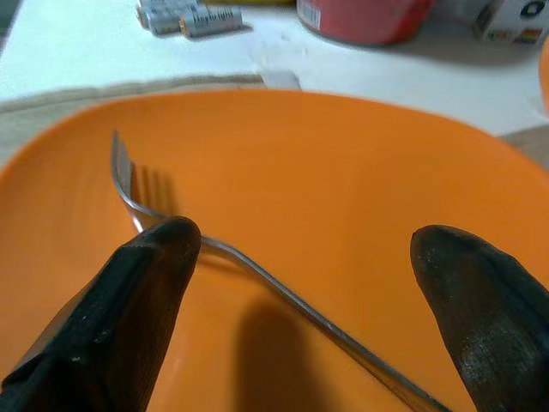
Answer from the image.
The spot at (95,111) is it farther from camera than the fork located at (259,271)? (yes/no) Yes
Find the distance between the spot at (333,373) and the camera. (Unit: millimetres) Looks like 109 millimetres.
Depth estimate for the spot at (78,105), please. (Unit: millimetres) That's 195 millimetres.
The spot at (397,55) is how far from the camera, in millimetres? It's about 261 millimetres away.
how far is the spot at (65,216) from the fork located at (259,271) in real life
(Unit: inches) Looks like 3.1 inches.
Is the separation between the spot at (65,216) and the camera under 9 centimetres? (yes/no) No
